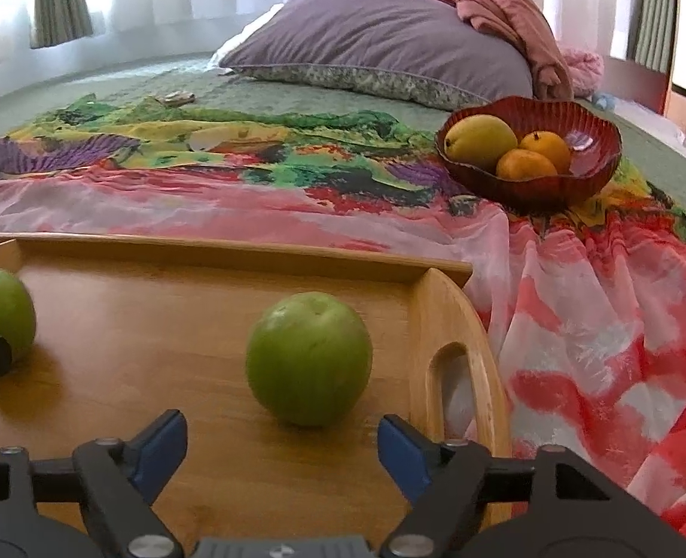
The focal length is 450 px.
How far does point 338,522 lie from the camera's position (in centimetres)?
15.9

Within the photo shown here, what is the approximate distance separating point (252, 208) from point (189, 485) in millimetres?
264

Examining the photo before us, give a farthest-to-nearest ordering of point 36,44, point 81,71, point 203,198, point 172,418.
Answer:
point 81,71 → point 36,44 → point 203,198 → point 172,418

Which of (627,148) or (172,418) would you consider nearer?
(172,418)

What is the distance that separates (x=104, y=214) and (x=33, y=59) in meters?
1.547

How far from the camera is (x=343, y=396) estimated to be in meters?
0.180

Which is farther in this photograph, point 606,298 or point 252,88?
point 252,88

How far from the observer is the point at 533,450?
189 mm

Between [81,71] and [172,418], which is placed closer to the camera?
[172,418]

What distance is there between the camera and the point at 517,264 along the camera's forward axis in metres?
0.303

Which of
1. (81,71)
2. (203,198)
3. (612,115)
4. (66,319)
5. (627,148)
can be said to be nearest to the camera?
(66,319)

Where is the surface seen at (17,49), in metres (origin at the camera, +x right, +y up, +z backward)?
(-1.150, 0.888, -1.155)

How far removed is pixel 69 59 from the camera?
55.83 inches

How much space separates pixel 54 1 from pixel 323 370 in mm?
1746

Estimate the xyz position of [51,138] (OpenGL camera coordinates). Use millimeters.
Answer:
(-411, 215, -523)

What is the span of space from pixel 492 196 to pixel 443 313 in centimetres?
22.0

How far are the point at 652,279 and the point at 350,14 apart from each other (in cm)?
76.9

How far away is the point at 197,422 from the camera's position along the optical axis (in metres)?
0.193

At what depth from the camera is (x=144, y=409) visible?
195 mm

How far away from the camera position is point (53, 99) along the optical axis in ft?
3.108

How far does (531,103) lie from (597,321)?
355 millimetres

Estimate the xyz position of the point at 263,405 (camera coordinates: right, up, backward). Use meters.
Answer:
(-0.035, -0.056, -0.191)

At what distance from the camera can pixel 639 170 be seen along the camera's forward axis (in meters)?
0.568
